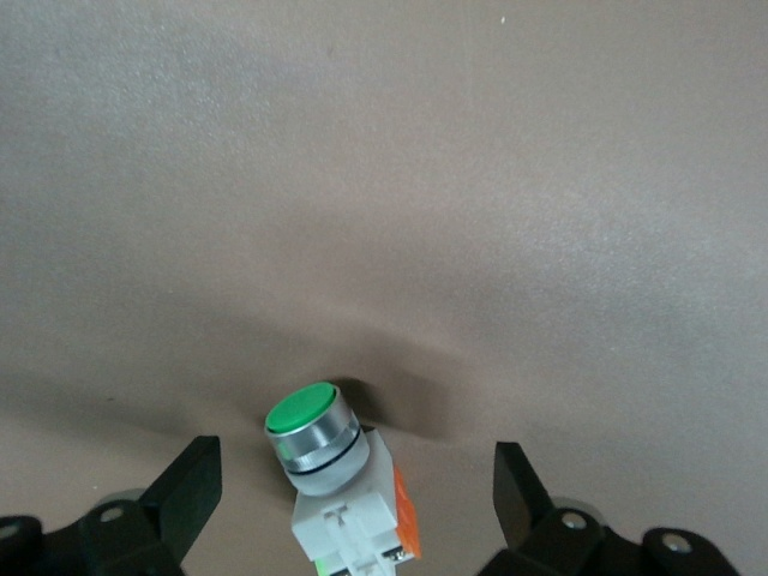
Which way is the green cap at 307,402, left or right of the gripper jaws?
Left
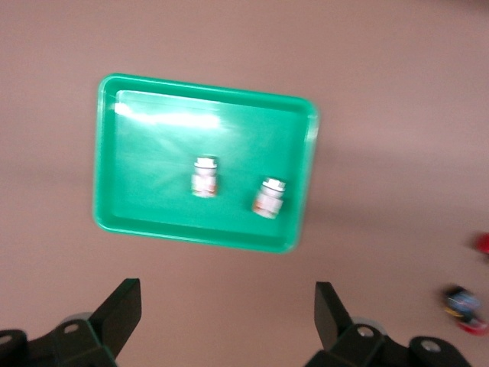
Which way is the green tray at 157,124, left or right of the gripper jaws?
Left
